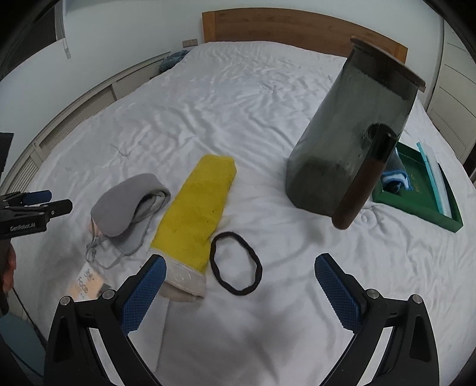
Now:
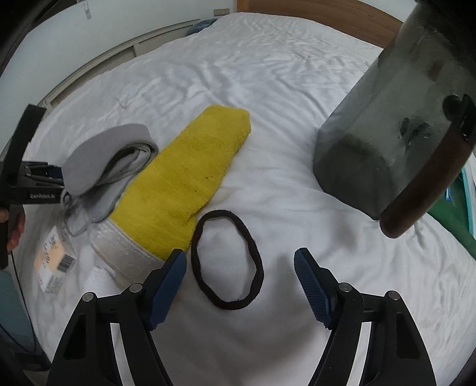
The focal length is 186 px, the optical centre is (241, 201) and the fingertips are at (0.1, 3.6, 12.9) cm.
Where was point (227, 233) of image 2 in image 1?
[233, 246]
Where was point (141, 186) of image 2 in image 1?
[169, 222]
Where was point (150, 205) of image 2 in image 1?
[179, 234]
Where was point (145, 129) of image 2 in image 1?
[155, 177]
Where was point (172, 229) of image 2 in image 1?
[197, 249]
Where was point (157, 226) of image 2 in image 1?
[187, 247]
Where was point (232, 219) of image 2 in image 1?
[235, 236]
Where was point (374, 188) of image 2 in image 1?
[334, 196]
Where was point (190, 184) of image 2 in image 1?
[202, 217]
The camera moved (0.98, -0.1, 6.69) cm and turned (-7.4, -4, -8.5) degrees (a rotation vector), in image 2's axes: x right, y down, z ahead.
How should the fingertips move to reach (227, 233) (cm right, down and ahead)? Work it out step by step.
Same point in image 1: (233, 246)
Lens distortion: small
With the camera's turn undone = (233, 246) rotated by (7.4, 4, 8.5) degrees = (241, 221)
Parallax in x = 241 − 227 = 14 px
Pixels from centre = 241 − 241 = 0 px
Depth = (focal length × move right − pixels from centre × move ahead) / parallax = (186 × 0.98 − 0 × 6.69) / 14 = (182.28 − 0) / 14 = 182.28 / 14 = 13.0 cm
Right of the camera = (x − centre x) × depth / focal length = (227 − 241) × 13.0 / 186 = -1.0 cm
Down from the camera = (y − centre y) × depth / focal length = (233 − 201) × 13.0 / 186 = 2.2 cm
Offset = (right, down, depth) − fingertips = (-1.0, 2.2, 13.0) − (0.1, 3.6, 12.9) = (-1.1, -1.4, 0.1) cm
Is that point where the fingertips would close? maybe
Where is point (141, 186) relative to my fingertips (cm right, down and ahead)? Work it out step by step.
Same point in image 1: (169, 222)
Lens distortion: too large to triangulate
Estimated depth ≈ 12.3 cm
Right of the camera ≈ -7.5 cm
Down from the camera ≈ -1.1 cm
Offset = (right, down, depth) − fingertips = (-7.5, -1.1, 12.3) − (0.1, 3.6, 12.9) = (-7.6, -4.7, -0.6) cm
Is that point where the fingertips would close? no
